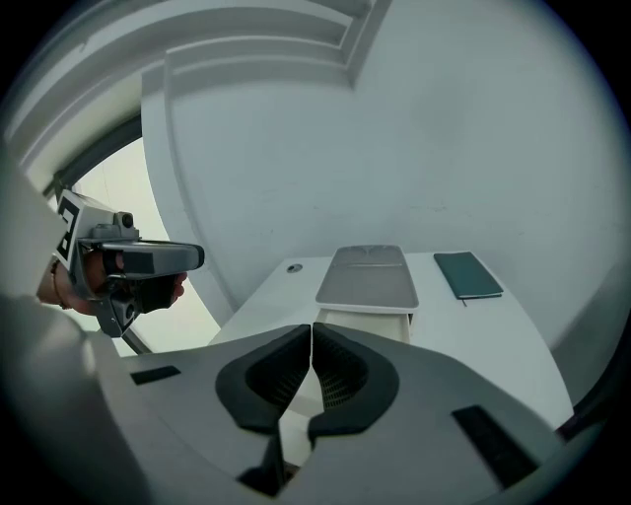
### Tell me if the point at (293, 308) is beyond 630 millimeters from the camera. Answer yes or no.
no

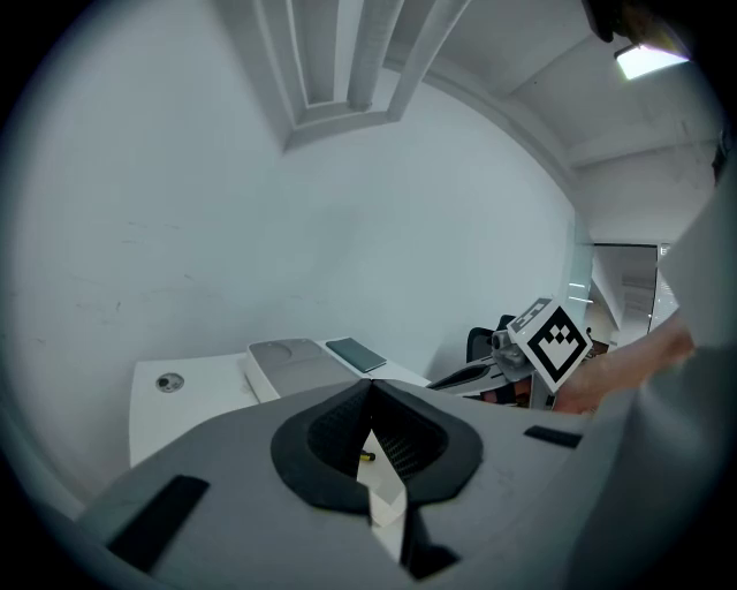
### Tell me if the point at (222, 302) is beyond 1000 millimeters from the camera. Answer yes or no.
no

